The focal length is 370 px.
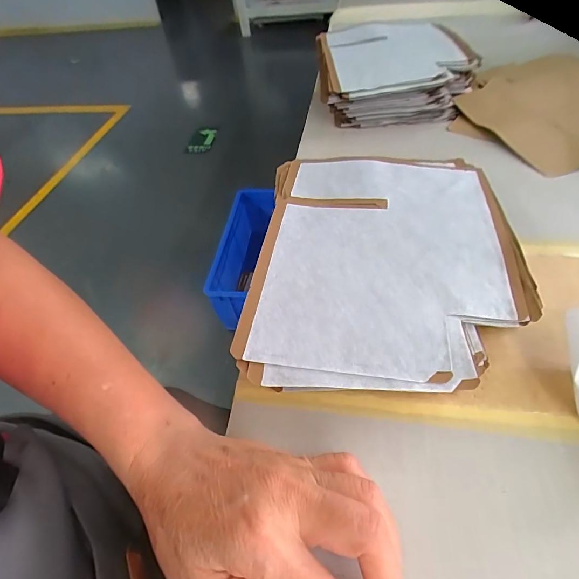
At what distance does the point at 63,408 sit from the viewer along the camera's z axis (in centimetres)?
23.2

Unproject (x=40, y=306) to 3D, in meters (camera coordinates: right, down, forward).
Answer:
(-0.170, 0.012, 0.254)

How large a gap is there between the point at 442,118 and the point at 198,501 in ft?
1.710

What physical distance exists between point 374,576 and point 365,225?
243mm

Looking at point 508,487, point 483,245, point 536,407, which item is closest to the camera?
point 508,487

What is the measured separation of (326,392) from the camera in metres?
0.262

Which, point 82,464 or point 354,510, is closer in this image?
point 354,510

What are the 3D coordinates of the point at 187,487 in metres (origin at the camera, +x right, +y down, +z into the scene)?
(-0.051, 0.100, 0.187)

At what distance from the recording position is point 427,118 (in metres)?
0.495

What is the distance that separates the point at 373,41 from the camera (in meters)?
0.581

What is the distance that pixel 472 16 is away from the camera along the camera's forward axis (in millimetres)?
682

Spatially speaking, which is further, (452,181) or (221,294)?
(221,294)

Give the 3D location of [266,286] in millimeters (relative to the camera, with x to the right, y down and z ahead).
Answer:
(-17, -2, 283)

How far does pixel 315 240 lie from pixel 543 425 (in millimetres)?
206

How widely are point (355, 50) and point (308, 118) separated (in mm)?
148

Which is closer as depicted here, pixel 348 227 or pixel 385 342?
pixel 385 342

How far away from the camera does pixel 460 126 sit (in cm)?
49.4

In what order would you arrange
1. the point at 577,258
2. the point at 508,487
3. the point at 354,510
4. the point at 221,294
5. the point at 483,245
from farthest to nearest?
1. the point at 221,294
2. the point at 577,258
3. the point at 483,245
4. the point at 508,487
5. the point at 354,510

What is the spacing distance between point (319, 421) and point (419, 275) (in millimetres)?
131

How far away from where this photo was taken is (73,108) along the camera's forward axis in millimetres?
2160

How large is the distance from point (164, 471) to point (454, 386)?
172 millimetres

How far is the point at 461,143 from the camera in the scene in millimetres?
483

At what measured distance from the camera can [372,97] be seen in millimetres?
468
